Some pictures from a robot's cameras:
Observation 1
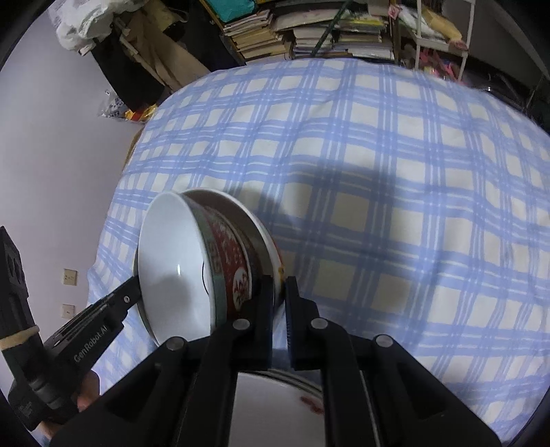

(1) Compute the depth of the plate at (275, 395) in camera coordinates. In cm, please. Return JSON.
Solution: {"estimate_cm": 14.7}
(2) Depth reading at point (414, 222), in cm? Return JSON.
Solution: {"estimate_cm": 14.8}
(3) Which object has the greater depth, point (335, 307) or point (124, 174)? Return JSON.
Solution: {"estimate": "point (124, 174)"}
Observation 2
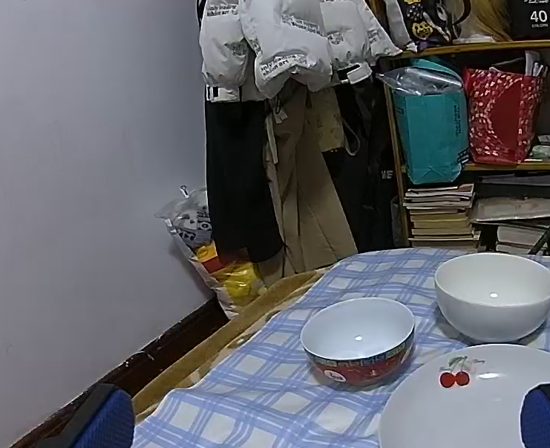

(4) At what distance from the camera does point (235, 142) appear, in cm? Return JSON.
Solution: {"estimate_cm": 120.2}
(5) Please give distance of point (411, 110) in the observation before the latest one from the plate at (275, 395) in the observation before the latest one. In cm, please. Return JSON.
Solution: {"estimate_cm": 31.2}
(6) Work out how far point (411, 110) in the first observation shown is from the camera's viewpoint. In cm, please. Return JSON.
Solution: {"estimate_cm": 16.6}
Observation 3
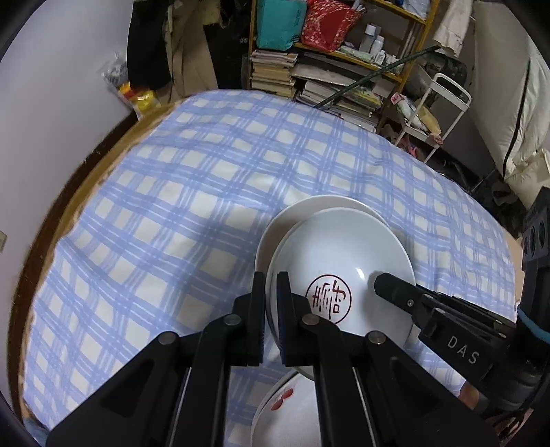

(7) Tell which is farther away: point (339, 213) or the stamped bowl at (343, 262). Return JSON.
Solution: {"estimate": "stamped bowl at (343, 262)"}
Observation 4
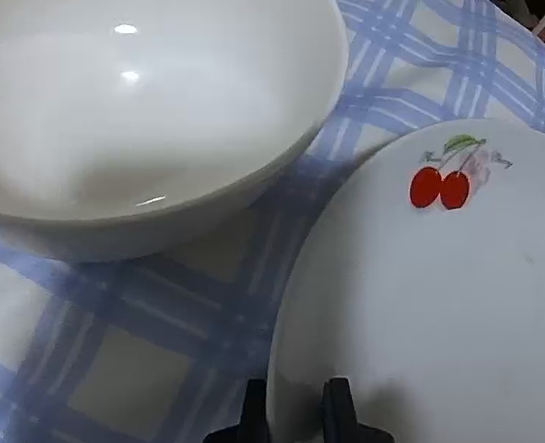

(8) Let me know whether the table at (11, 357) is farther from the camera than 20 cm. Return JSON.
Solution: {"estimate": false}
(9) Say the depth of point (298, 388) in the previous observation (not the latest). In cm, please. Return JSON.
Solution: {"estimate_cm": 15.8}
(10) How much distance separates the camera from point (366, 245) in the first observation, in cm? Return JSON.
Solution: {"estimate_cm": 15.8}
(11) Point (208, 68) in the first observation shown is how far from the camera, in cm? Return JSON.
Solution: {"estimate_cm": 72.3}
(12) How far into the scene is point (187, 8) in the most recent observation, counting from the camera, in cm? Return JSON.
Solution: {"estimate_cm": 15.3}
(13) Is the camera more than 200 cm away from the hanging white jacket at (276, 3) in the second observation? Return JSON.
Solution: {"estimate": false}
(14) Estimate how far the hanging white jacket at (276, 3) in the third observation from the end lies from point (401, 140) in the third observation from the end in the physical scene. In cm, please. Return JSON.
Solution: {"estimate_cm": 51.2}
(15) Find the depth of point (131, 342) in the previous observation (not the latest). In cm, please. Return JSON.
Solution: {"estimate_cm": 16.1}
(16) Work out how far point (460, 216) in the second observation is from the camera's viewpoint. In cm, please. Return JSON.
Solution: {"estimate_cm": 118.9}
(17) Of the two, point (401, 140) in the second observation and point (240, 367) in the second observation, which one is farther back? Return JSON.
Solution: {"estimate": "point (401, 140) in the second observation"}
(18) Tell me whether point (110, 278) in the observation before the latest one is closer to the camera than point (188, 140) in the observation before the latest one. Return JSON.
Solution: {"estimate": true}
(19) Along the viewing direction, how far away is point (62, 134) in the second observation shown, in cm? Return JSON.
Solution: {"estimate_cm": 110.7}
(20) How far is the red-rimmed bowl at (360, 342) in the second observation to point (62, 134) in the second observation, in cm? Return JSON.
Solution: {"estimate_cm": 98.0}
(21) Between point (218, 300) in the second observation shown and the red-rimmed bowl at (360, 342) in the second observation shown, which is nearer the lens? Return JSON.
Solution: {"estimate": "red-rimmed bowl at (360, 342) in the second observation shown"}
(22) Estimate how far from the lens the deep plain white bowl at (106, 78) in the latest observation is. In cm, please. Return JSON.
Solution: {"estimate_cm": 16.3}
